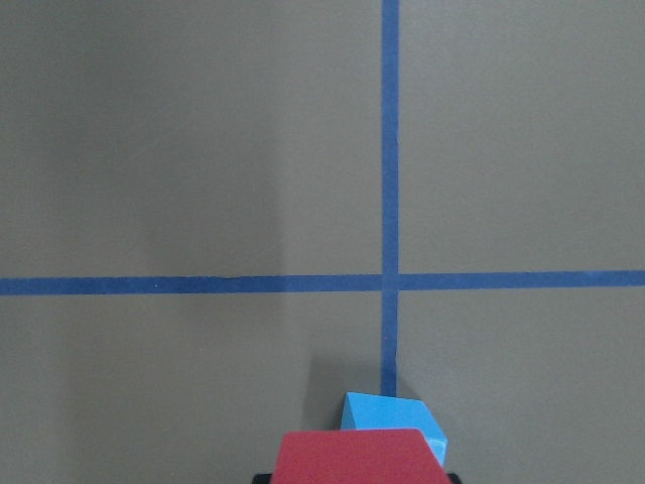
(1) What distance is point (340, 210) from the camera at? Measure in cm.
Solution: 27.3 cm or so.
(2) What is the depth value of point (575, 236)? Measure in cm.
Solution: 28.2 cm or so.
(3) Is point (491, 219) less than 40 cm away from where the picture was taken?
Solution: yes
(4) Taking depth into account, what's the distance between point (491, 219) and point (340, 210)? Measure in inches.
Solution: Just about 3.6 in.
